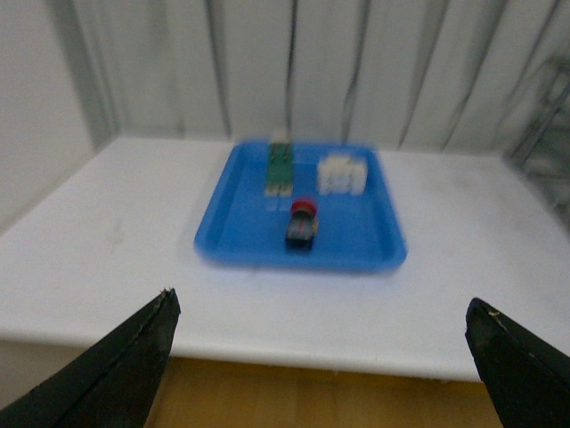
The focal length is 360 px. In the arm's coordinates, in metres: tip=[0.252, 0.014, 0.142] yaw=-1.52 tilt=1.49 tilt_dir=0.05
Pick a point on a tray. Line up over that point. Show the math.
Tray: at (232, 233)
Spot straight below the gripper: below the picture
Offset right in the picture ≈ -0.076 m
Offset up in the picture ≈ 0.326 m
Picture right, in the arm's axes = (cos(yaw), sin(yaw)) = (cos(-1.52), sin(-1.52)) = (0.051, -0.999)
Picture up, in the arm's axes = (-sin(yaw), cos(yaw)) = (0.999, 0.051)
Move = offset right × picture right + offset up × picture up = -0.076 × (0.051, -0.999) + 0.326 × (0.999, 0.051) = (0.322, 0.093) m
Goal = tip + move = (0.252, 0.014) + (0.322, 0.093) = (0.574, 0.107) m
Distance to move = √(0.322² + 0.093²) = 0.335 m
Lined up before moving (within 0.02 m)? 0.335 ≥ 0.02, so no
